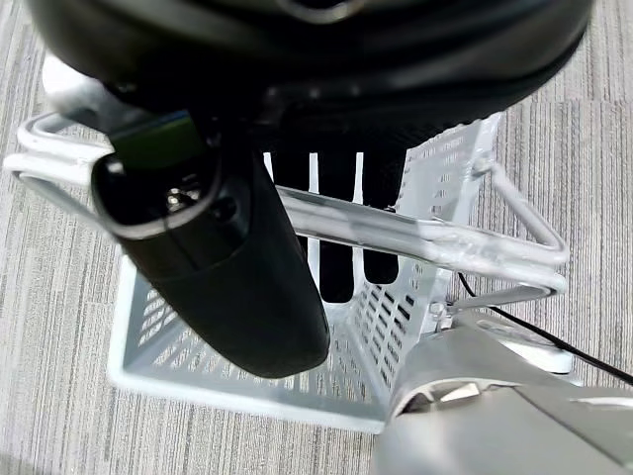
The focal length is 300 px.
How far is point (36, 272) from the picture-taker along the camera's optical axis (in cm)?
84.8

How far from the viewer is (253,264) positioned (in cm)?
6.5

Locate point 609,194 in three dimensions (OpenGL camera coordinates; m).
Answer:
(0.556, 0.099, -0.562)

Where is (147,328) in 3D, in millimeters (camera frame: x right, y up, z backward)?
(-155, -75, -277)

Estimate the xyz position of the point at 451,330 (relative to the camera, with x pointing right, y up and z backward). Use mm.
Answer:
(101, -61, -222)

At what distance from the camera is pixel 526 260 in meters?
0.126

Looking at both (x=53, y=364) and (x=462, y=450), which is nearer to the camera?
(x=462, y=450)

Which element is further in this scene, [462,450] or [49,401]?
[49,401]

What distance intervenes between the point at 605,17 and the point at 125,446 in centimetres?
141.9

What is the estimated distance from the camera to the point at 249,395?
0.270 m

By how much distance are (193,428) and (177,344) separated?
50.1cm

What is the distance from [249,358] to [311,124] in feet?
0.218

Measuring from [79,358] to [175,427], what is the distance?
329 mm

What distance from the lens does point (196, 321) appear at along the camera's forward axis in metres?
0.073

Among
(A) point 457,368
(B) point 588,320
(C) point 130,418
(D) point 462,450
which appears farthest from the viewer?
(C) point 130,418

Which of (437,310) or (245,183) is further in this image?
(437,310)

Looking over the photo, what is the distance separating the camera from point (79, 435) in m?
0.743

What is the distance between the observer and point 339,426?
0.265 meters

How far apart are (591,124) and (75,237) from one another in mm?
1248

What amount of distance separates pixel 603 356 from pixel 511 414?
22.56 inches

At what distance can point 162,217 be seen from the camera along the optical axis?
5.4cm

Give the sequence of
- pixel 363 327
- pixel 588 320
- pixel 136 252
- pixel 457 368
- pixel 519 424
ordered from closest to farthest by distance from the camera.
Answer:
pixel 136 252 < pixel 519 424 < pixel 457 368 < pixel 363 327 < pixel 588 320

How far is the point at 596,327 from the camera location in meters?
0.537
